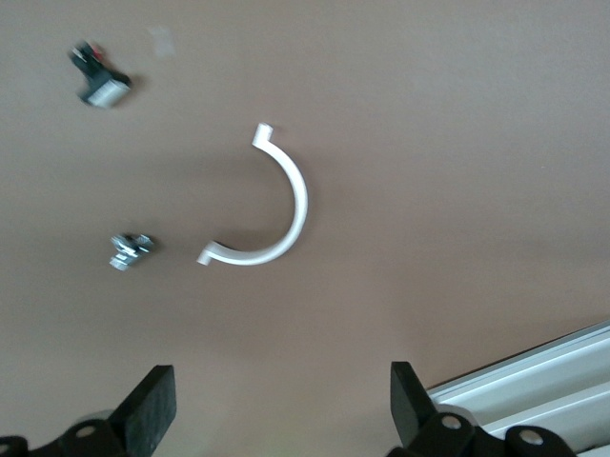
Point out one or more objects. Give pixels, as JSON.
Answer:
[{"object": "white half-ring", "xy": [300, 200]}]

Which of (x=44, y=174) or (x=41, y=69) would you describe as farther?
(x=44, y=174)

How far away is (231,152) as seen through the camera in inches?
17.38

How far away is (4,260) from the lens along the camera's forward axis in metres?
0.527

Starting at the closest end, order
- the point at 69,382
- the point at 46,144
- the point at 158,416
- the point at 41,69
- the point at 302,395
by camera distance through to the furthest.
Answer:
the point at 158,416 < the point at 41,69 < the point at 46,144 < the point at 302,395 < the point at 69,382

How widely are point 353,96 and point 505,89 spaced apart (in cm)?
16.0

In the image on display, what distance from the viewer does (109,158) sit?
0.461 metres

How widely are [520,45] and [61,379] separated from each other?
779 millimetres

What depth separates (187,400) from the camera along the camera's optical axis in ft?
1.886

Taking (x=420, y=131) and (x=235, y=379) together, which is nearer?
(x=420, y=131)

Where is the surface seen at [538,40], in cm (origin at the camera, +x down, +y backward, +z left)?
(-19.5, -37.0, -23.3)

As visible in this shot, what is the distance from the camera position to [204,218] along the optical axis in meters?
0.473

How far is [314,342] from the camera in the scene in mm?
515

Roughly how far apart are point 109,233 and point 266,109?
273mm

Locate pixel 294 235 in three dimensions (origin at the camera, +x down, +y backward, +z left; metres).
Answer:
(0.004, -0.452, 0.017)

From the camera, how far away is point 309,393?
54.5cm

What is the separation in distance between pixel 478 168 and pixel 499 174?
2.5 cm

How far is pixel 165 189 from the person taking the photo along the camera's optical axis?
0.466m
